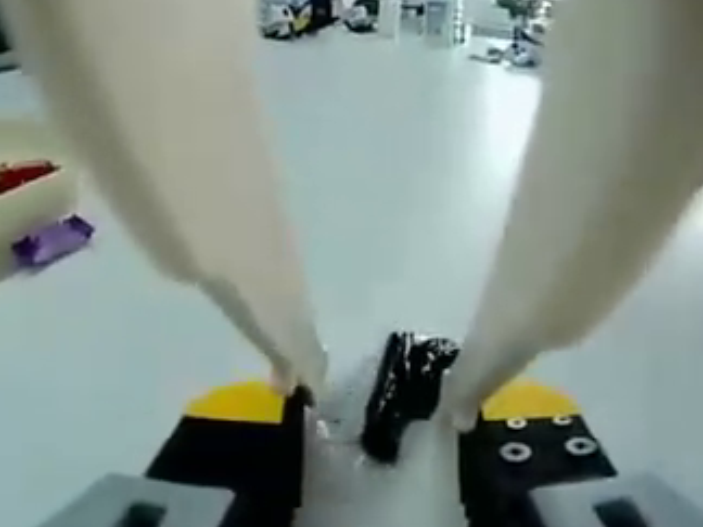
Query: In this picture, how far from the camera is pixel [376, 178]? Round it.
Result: ~12 in
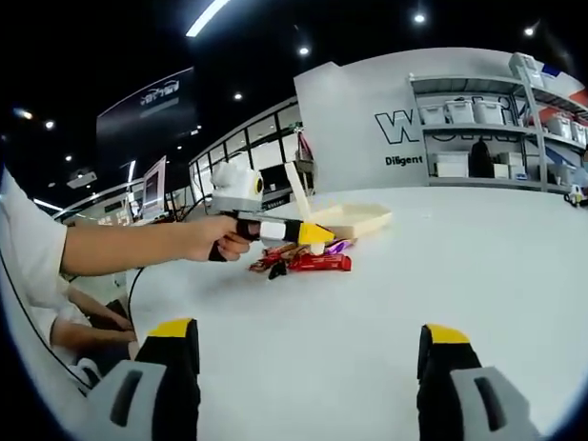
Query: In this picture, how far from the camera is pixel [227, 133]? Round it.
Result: ~175 in
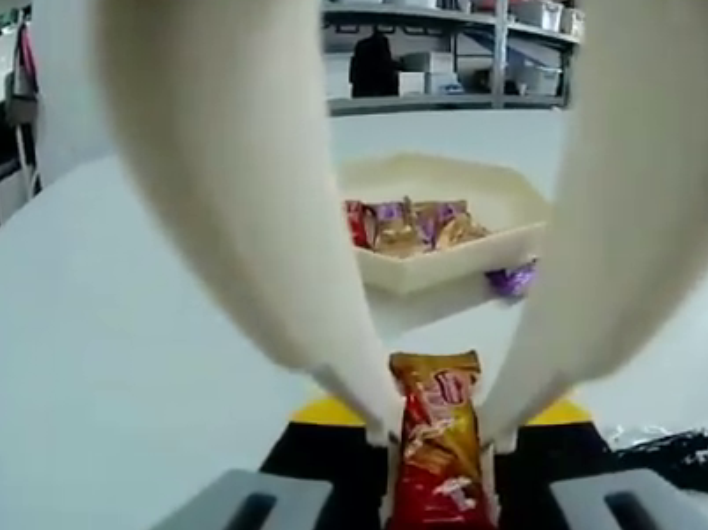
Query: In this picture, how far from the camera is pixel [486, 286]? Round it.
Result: ~8 in
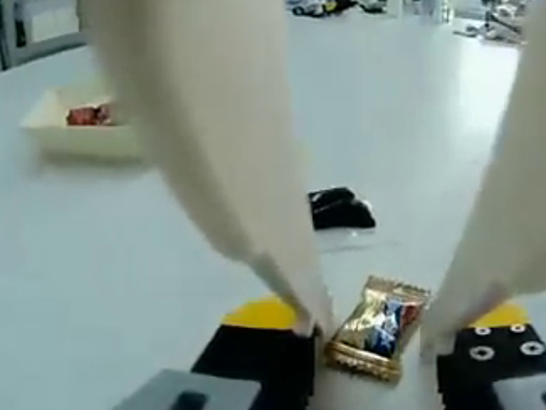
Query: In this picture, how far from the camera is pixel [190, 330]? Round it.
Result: ~5 in
